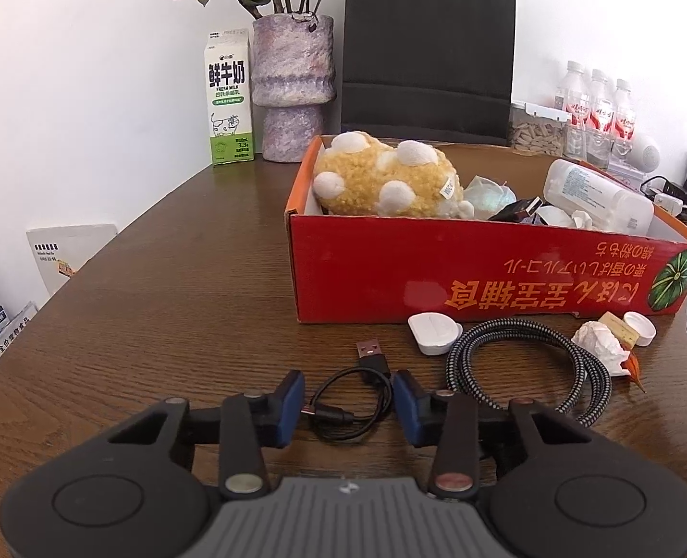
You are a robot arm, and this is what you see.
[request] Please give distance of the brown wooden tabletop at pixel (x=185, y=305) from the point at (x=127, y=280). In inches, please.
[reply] 3.0 inches
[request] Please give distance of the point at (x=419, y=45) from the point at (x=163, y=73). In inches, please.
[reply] 19.1 inches
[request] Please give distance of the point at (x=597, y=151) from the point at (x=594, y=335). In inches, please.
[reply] 17.7 inches
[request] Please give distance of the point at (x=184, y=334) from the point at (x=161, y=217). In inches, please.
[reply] 8.7 inches
